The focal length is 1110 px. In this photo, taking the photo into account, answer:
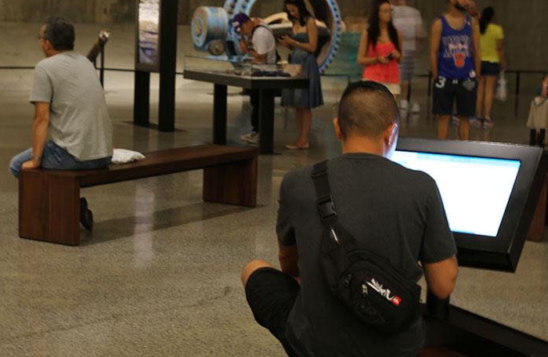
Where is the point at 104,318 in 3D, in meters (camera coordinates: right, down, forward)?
(-0.78, 0.64, 5.14)

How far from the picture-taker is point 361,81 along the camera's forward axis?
3162mm

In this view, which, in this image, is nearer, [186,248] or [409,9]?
[186,248]

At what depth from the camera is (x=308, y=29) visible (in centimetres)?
1053

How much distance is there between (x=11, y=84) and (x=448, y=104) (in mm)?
11323

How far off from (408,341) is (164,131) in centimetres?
955

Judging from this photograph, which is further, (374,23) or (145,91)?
(145,91)

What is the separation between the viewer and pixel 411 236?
303cm

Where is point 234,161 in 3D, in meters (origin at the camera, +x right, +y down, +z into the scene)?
(-0.28, -0.12, 7.95)

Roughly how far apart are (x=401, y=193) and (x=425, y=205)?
0.24 feet

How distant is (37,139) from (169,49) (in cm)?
580

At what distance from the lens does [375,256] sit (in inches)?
116

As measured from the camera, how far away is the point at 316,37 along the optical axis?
10.6 m

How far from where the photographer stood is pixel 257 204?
26.6ft

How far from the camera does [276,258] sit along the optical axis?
20.9 feet

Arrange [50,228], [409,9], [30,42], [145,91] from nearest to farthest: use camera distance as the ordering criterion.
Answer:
[50,228] < [145,91] < [409,9] < [30,42]

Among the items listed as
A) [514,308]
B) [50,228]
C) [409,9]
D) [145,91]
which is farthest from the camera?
[409,9]

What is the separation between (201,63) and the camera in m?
13.0

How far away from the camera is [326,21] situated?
17.9 metres

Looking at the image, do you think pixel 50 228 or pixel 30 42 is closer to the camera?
pixel 50 228

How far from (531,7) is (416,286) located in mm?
19062

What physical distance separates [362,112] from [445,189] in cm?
58

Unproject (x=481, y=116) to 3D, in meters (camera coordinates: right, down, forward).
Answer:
(2.67, -0.80, 14.23)
